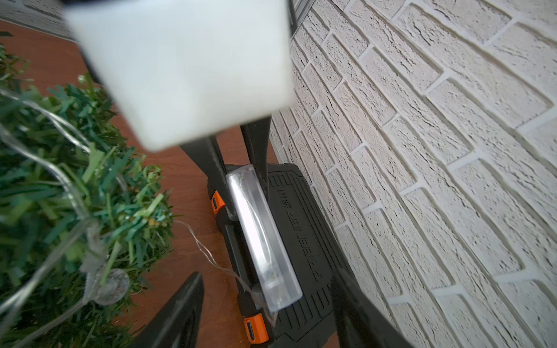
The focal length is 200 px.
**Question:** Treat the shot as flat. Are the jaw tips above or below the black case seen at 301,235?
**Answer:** Below

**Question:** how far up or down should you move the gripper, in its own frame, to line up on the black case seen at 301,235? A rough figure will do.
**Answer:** Down by 23 cm

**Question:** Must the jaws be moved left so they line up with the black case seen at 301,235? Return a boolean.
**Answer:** False

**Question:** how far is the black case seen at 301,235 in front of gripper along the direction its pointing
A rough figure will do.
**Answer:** 27 cm

